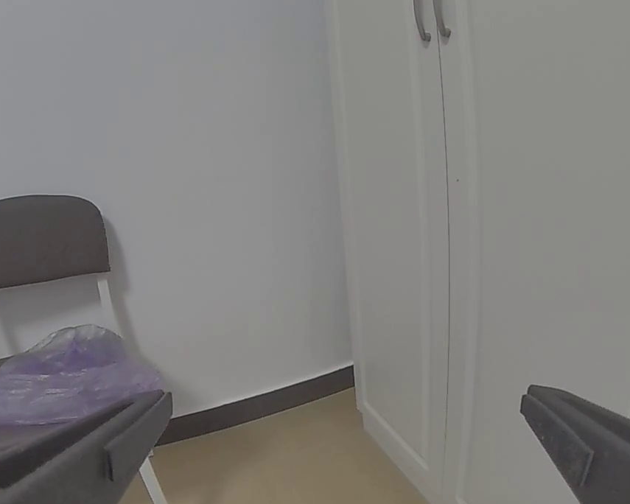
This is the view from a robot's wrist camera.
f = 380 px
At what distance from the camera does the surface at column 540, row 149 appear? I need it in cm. approx. 39.1 cm
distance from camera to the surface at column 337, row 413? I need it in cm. approx. 122.1 cm
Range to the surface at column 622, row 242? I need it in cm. approx. 32.0 cm
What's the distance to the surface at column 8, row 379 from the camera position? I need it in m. approx. 0.554 m
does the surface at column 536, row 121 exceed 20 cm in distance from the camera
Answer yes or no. yes
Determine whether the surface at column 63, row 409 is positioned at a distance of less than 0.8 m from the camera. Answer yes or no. yes
